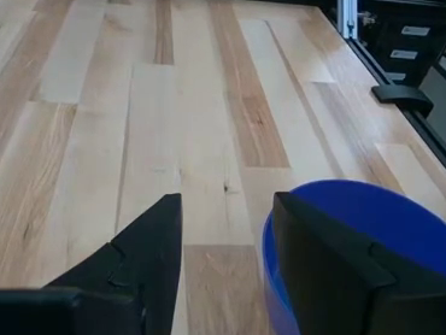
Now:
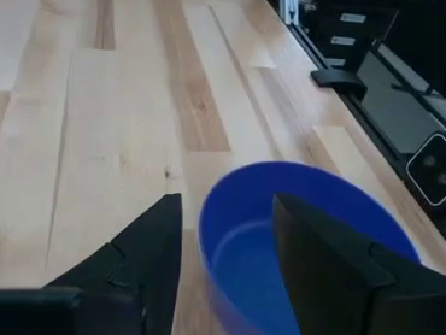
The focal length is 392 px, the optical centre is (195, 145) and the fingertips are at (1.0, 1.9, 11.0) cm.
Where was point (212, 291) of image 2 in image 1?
[272, 308]
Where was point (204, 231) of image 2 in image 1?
[267, 249]
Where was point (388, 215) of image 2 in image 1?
out of view
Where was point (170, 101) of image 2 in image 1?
[227, 116]
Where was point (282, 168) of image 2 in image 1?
[344, 186]
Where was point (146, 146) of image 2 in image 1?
[205, 160]
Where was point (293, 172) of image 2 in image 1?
[356, 191]
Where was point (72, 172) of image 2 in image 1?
[134, 183]
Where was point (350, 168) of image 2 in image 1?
[416, 188]
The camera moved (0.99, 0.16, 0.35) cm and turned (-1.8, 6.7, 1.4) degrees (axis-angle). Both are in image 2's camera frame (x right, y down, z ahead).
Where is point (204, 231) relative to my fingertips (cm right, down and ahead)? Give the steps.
In image 1: (267, 249)
Lens distortion: small
Corrected for the turn = (267, 249) rotated by (1.8, -6.7, -1.4) degrees = (222, 233)
Shift in x = 222 - 204 = 18 px
Pixels from centre = 222 - 195 = 27 px
Depth = (focal length * move right - pixels from centre * move ahead) / shift = (392 * 0.99 - 27 * 0.35) / 18 = (388.08 - 9.45) / 18 = 378.63 / 18 = 21.0 cm
Right of the camera = (x - centre x) * depth / focal length = (204 - 195) * 21.0 / 392 = 0.5 cm
Down from the camera = (y - centre y) * depth / focal length = (231 - 145) * 21.0 / 392 = 4.6 cm
Offset = (right, down, depth) - fingertips = (0.5, 4.6, 21.0) - (1.0, 1.9, 11.0) = (-0.5, 2.7, 10.0) cm
Between the fingers? no
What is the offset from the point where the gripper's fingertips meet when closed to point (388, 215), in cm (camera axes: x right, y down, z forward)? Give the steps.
In image 1: out of view, so can't triangulate
Depth by eye: about 23.0 cm
Right of the camera = (x - centre x) * depth / focal length = (388 - 195) * 23.0 / 392 = 11.3 cm
Down from the camera = (y - centre y) * depth / focal length = (215 - 145) * 23.0 / 392 = 4.1 cm
Offset = (right, down, depth) - fingertips = (11.3, 4.1, 23.0) - (1.0, 1.9, 11.0) = (10.3, 2.2, 12.0) cm
Between the fingers? no
